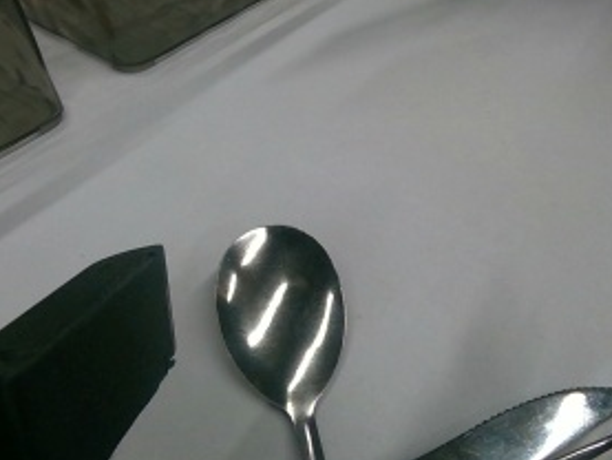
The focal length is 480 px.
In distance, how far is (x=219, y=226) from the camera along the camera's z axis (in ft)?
0.539

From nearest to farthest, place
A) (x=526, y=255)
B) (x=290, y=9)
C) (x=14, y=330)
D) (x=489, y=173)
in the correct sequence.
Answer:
1. (x=14, y=330)
2. (x=526, y=255)
3. (x=489, y=173)
4. (x=290, y=9)

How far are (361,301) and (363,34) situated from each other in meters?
0.160

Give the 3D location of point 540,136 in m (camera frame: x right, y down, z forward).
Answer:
(0.104, -0.042, 0.202)

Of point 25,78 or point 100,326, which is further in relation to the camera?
point 25,78

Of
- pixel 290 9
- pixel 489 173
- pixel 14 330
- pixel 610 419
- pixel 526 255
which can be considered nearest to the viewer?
pixel 14 330

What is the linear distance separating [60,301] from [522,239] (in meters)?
0.145

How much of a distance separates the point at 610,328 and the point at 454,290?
0.051 metres

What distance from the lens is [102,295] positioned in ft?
0.246

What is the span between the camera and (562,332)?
0.464 feet

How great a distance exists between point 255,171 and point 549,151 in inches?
4.90

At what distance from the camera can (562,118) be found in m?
0.211

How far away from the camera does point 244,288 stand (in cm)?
13.7

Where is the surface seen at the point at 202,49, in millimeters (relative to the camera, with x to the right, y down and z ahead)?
(-48, -84, 229)

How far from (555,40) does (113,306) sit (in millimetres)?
275

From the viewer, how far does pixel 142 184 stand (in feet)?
0.575

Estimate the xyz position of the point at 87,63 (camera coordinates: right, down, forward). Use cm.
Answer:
(-9.4, -7.3, 21.9)

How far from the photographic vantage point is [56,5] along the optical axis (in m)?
0.213

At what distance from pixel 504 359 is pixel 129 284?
0.107 meters

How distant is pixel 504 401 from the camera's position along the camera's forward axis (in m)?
0.128

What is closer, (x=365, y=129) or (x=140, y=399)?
(x=140, y=399)

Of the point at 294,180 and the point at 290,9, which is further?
the point at 290,9

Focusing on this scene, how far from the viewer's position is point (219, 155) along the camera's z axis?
186 mm
